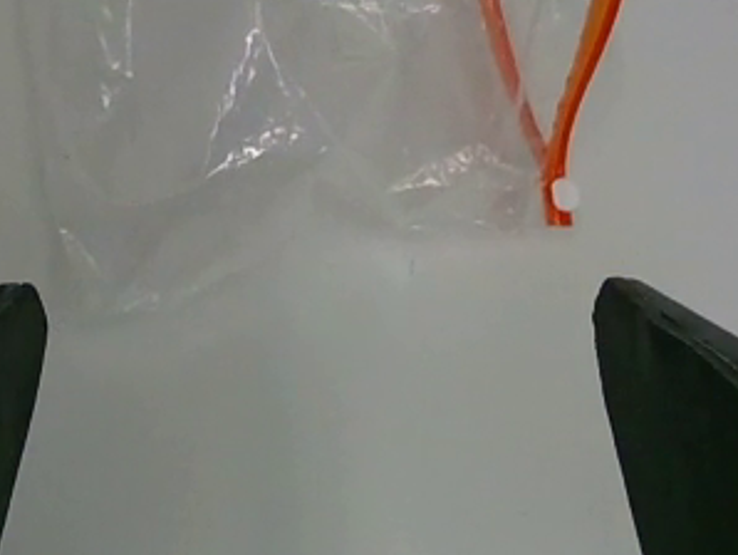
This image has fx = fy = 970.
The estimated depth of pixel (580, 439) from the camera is 447mm.
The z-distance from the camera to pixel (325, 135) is 472mm.
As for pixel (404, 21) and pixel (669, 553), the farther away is pixel (404, 21).
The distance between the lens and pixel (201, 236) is 436mm.
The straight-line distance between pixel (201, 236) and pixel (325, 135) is 83mm.
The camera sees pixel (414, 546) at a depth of 411mm.
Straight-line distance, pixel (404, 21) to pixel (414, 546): 266mm.
